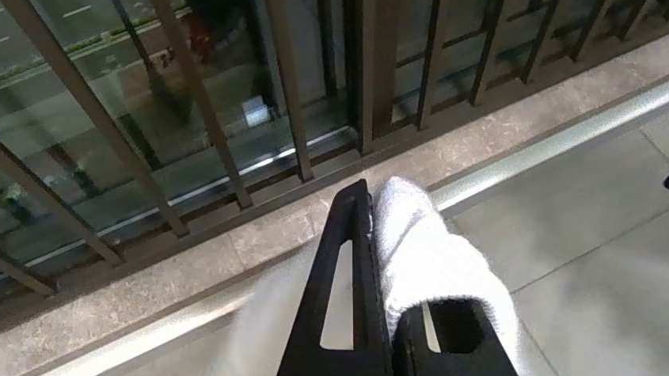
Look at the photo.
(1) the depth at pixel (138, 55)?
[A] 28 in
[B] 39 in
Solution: A
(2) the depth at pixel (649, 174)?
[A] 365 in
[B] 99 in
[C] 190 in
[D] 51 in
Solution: D
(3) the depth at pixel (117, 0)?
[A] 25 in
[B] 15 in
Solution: A
